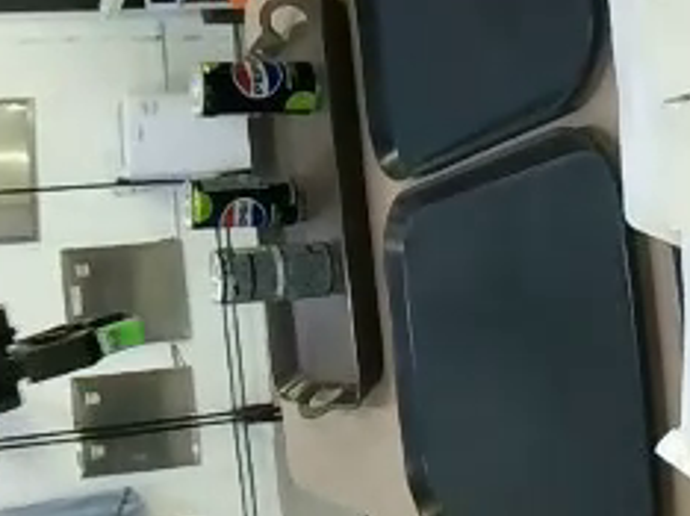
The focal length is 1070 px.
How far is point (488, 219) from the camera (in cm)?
70.8
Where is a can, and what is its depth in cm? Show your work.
Position in the image: (252, 86)
Opposite edges: (192, 86), (316, 83)
Apparent span = √((316 - 192)² + (86 - 83)²) = 124 px
True span ≈ 11.6 cm
Depth = focal length × true span / apparent span = 1070 × 11.6 / 124 = 100.1 cm
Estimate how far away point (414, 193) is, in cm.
81.6
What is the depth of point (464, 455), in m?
0.770
